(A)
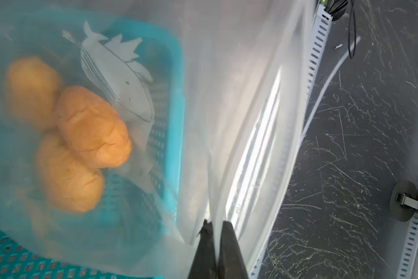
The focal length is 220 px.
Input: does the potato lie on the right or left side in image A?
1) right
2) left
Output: 2
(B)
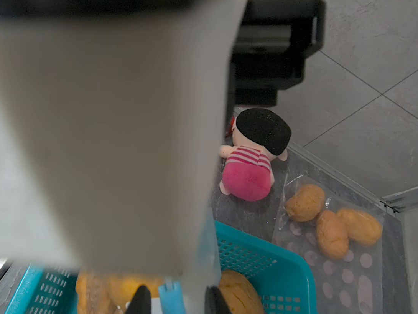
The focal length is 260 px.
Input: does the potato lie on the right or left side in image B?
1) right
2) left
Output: 1
